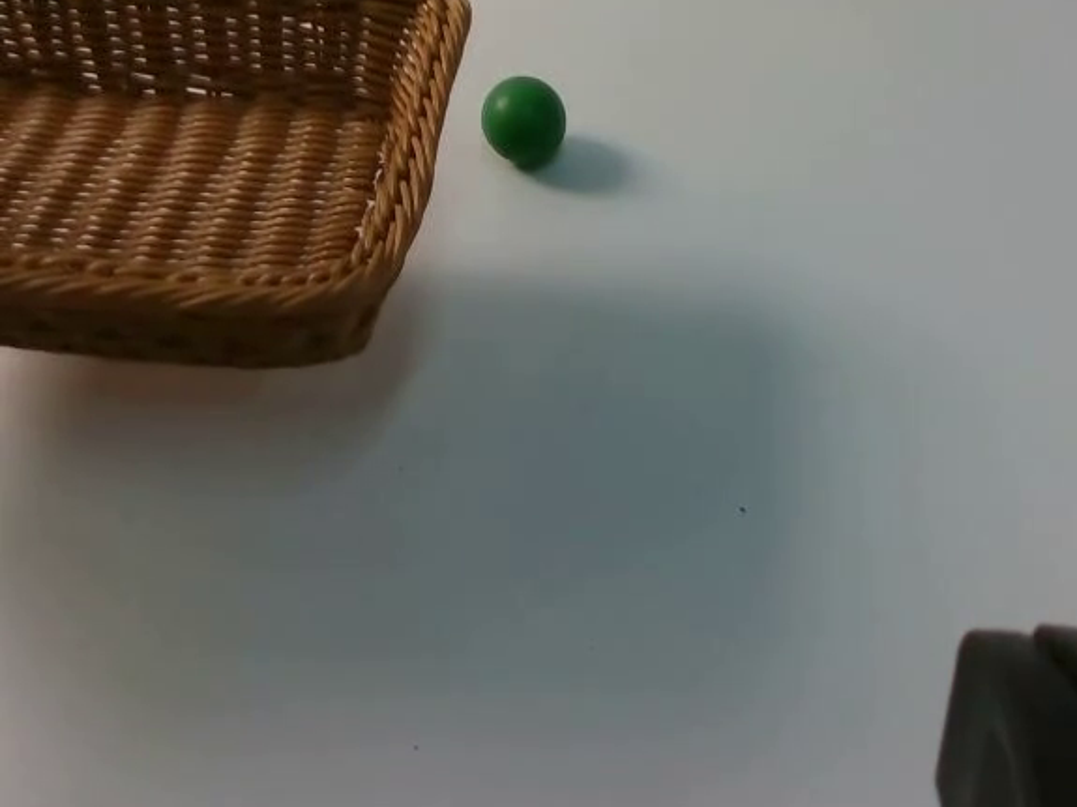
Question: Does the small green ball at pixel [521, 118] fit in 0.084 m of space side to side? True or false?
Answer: true

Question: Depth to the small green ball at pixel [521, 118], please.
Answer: roughly 0.568 m

